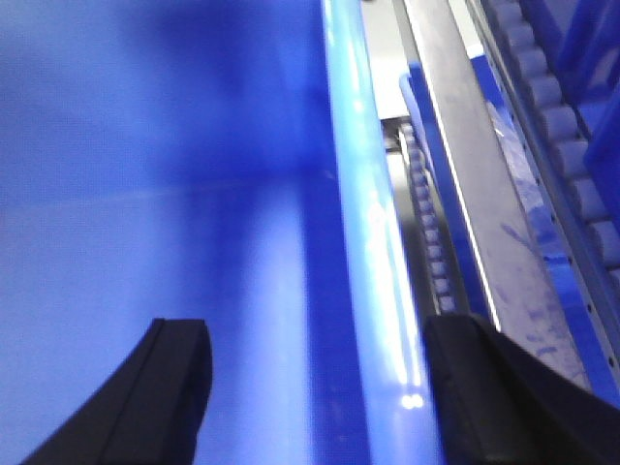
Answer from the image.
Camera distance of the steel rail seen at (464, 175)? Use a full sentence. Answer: The steel rail seen at (464, 175) is at a depth of 0.344 meters.
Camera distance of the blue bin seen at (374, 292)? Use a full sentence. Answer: The blue bin seen at (374, 292) is at a depth of 0.143 meters.
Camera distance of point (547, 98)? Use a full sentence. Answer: Point (547, 98) is at a depth of 0.387 meters.
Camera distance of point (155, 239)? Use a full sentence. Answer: Point (155, 239) is at a depth of 0.341 meters.
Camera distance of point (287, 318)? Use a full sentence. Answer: Point (287, 318) is at a depth of 0.309 meters.
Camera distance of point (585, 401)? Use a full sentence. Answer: Point (585, 401) is at a depth of 0.079 meters.
